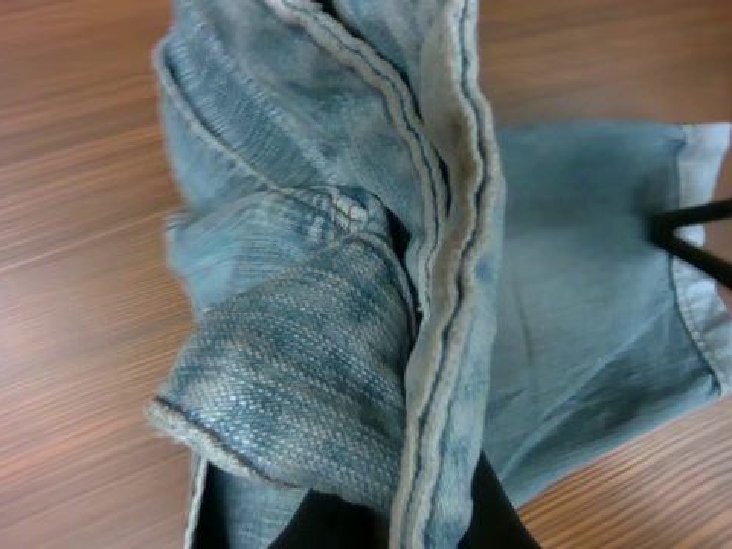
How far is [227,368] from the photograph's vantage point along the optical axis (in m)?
0.085

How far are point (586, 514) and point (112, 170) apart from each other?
361 mm

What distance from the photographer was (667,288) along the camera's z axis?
31.7 centimetres

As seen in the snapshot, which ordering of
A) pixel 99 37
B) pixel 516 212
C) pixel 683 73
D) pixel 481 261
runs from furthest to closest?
pixel 683 73, pixel 516 212, pixel 99 37, pixel 481 261

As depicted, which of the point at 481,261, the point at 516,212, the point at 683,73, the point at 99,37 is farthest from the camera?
the point at 683,73

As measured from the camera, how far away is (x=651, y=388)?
317mm

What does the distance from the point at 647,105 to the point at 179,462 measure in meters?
0.364

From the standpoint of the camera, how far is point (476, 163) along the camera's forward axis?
9.6cm

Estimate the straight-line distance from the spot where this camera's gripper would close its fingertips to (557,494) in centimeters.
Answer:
28.1

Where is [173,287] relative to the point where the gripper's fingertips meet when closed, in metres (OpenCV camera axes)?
(-0.108, -0.027, 0.174)

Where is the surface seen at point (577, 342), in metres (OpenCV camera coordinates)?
(0.136, 0.044, 0.308)

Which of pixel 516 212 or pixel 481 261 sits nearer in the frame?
pixel 481 261

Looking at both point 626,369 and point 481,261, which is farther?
point 626,369

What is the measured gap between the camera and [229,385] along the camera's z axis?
83 mm

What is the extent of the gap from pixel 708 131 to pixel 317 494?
374 mm

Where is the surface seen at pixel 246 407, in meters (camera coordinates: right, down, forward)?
(-0.019, 0.021, 0.081)

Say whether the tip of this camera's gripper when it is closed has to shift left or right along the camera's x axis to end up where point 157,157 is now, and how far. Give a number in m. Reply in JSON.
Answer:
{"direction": "left", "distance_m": 0.114}

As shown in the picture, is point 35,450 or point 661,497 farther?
point 661,497

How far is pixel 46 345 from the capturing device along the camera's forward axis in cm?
26.0

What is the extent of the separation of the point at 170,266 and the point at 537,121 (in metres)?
0.232

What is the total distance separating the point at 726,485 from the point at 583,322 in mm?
192

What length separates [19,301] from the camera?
0.257 metres

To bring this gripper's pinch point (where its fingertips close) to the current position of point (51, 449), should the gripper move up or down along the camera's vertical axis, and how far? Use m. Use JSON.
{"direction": "down", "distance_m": 0.054}

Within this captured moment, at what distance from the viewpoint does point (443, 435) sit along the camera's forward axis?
7.8 centimetres

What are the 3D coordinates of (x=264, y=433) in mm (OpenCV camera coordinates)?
(-16, 25, 80)

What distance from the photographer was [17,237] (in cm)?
25.5

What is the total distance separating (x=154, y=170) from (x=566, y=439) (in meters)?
0.290
